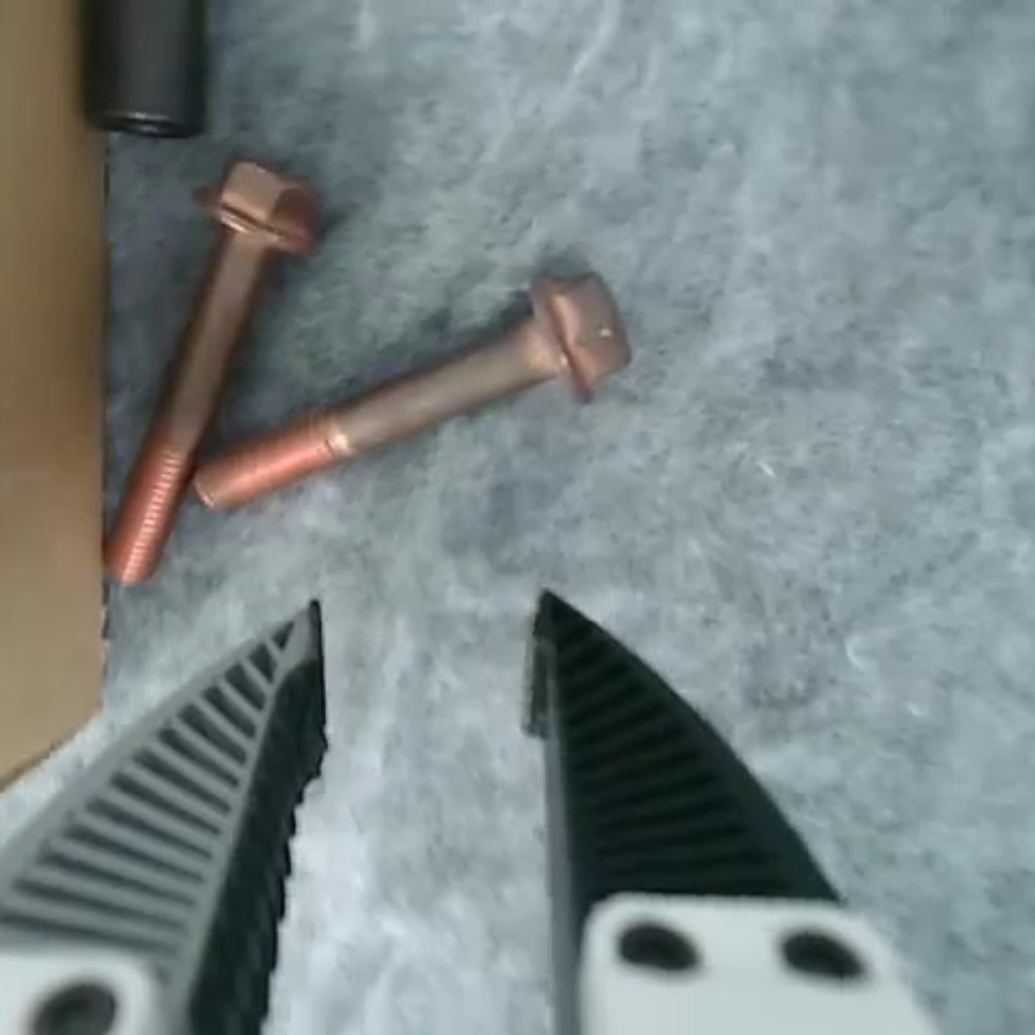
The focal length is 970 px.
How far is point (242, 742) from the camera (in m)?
0.104
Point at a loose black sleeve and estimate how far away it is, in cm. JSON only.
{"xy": [145, 52], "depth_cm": 15.9}
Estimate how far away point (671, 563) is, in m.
0.166
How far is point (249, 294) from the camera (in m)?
0.167
